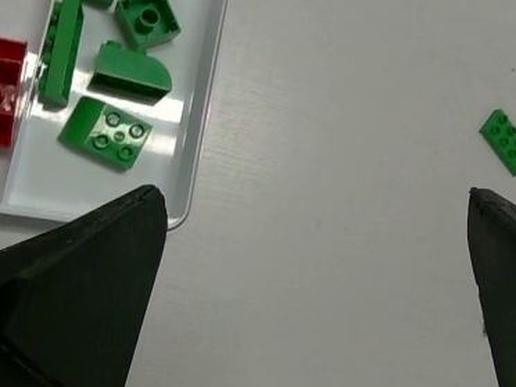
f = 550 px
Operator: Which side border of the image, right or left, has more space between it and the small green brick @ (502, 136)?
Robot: left
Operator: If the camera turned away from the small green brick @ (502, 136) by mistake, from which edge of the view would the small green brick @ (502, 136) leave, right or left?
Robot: right
